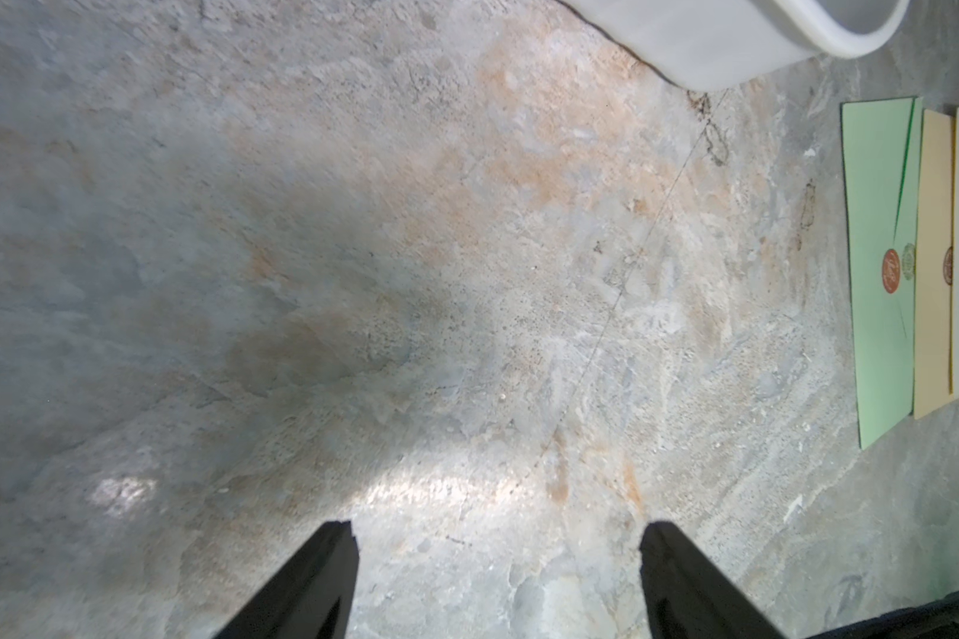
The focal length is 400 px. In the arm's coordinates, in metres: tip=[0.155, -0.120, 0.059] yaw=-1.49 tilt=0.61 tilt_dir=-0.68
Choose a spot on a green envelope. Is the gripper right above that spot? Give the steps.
Green envelope: at (881, 258)
Going straight down, the gripper lands at: (432, 454)
Offset right in the image ≈ 0.320 m
Offset up in the image ≈ 0.076 m
Image right, in the arm's axes = (cos(yaw), sin(yaw)) = (cos(-1.49), sin(-1.49)) = (0.081, -0.997)
Image up, in the arm's axes = (-sin(yaw), cos(yaw)) = (0.997, 0.081)
Move = offset right · image right + offset up · image up = 0.320 · (0.081, -0.997) + 0.076 · (0.997, 0.081) = (0.102, -0.313) m
New position = tip + move = (0.155, -0.120) + (0.102, -0.313) = (0.257, -0.433) m
Length of the move = √(0.102² + (-0.313)²) = 0.329 m
Lined up (within 0.02 m)? 0.329 ≥ 0.02, so no
